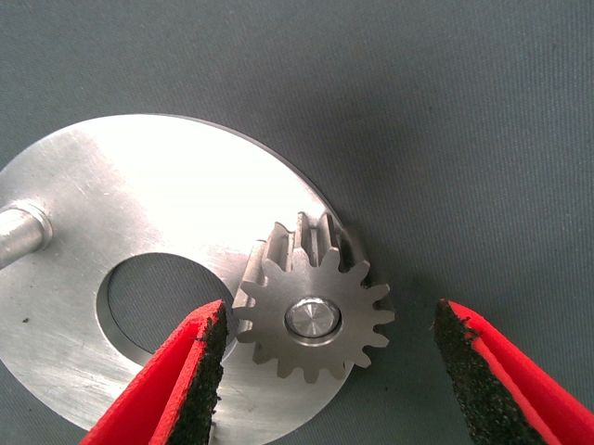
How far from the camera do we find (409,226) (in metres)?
0.113

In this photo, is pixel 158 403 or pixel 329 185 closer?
pixel 158 403

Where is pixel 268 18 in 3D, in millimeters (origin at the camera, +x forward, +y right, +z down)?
(94, -8, -56)

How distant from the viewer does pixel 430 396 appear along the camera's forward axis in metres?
0.137

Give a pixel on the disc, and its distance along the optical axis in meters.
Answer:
[139, 184], 0.103 meters

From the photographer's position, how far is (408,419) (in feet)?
0.464

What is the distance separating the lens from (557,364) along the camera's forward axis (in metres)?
0.131

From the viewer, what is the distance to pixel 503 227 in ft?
0.371

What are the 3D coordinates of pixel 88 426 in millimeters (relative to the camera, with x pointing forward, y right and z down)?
(138, -82, 77)

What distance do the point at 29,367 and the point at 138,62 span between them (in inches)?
4.51

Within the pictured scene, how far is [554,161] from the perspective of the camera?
10.6cm

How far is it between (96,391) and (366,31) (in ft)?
0.499

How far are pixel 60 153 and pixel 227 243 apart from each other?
54mm

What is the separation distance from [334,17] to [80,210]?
0.300 feet

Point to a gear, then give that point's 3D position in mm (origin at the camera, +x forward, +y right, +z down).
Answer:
(314, 315), at (90, 4, 22)

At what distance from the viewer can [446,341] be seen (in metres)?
0.092

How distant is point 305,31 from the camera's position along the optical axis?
0.312ft

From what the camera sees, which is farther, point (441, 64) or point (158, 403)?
point (441, 64)

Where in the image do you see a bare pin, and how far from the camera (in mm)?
(19, 232), 100 mm

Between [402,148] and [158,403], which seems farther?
[402,148]
